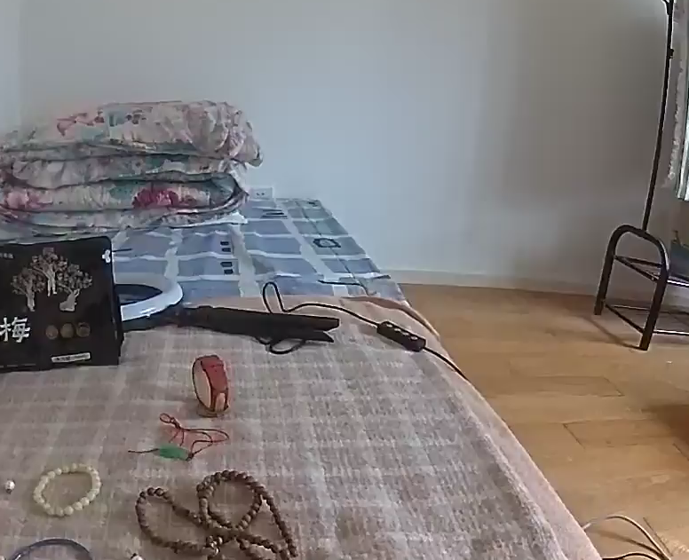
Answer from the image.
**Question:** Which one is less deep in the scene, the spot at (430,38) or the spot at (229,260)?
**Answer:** the spot at (229,260)

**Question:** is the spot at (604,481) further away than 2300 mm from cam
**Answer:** no

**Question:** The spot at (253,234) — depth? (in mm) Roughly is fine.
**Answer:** 1340 mm

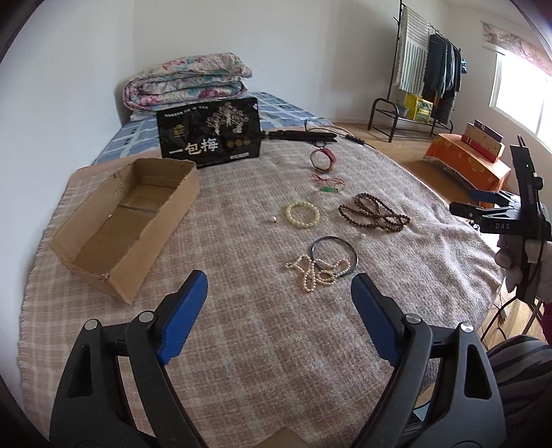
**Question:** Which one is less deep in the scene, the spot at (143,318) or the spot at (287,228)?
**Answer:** the spot at (143,318)

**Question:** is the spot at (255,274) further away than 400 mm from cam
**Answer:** no

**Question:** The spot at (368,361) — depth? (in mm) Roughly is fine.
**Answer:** 179 mm

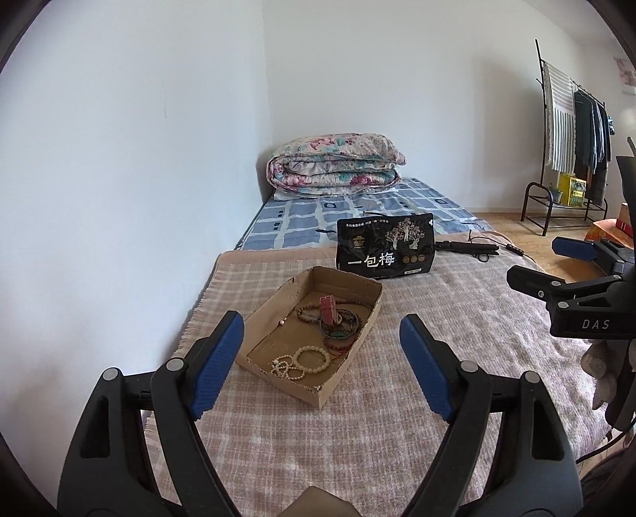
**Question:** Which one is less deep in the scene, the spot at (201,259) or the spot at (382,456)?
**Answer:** the spot at (382,456)

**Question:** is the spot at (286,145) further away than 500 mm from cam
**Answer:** yes

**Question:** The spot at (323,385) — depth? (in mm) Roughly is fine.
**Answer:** 269 mm

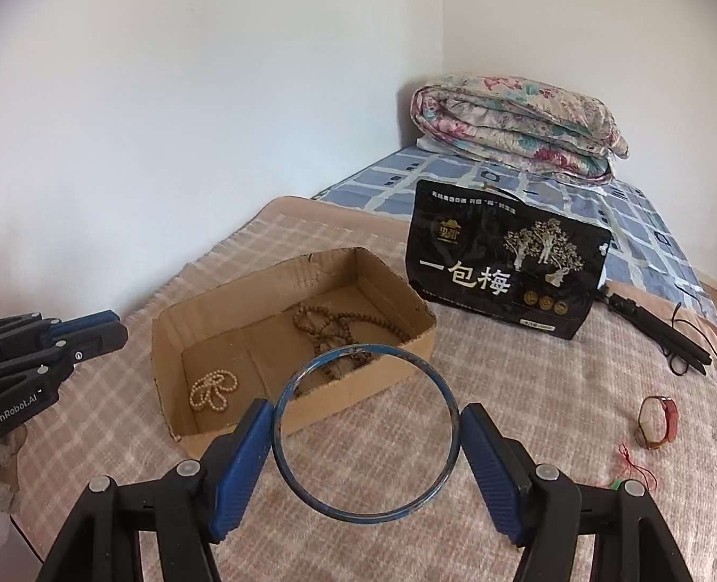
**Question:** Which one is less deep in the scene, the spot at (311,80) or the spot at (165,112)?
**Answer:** the spot at (165,112)

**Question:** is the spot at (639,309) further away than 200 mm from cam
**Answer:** yes

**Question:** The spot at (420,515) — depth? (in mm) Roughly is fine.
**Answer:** 213 mm

